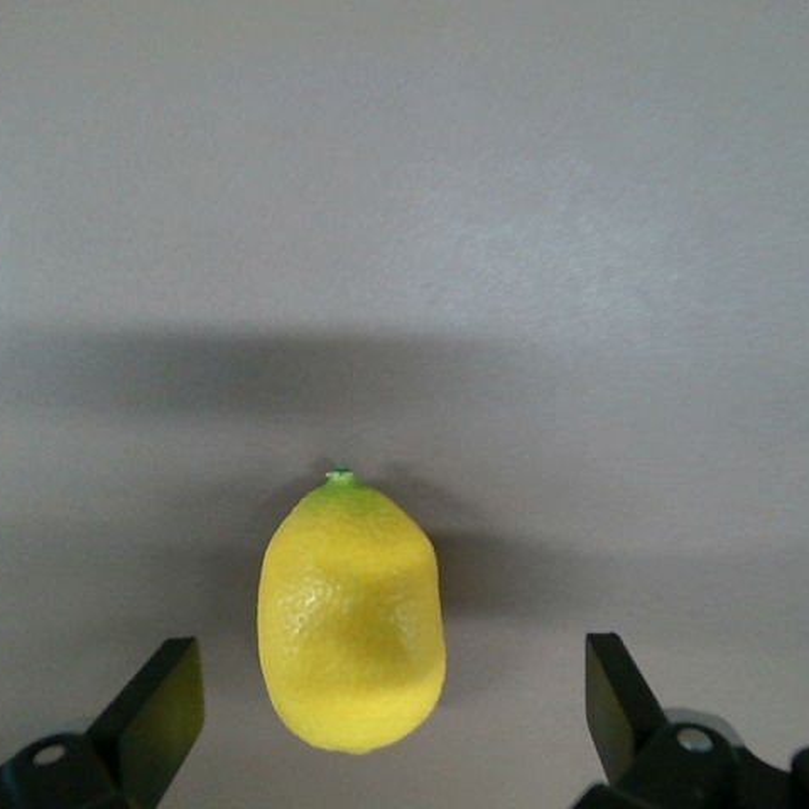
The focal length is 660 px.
Is the robot's tool lined up with the lemon, allowing 1 inch of error?
Answer:
Yes.
how far ahead along the gripper direction is the lemon
Round it.
Answer:
1 inch.
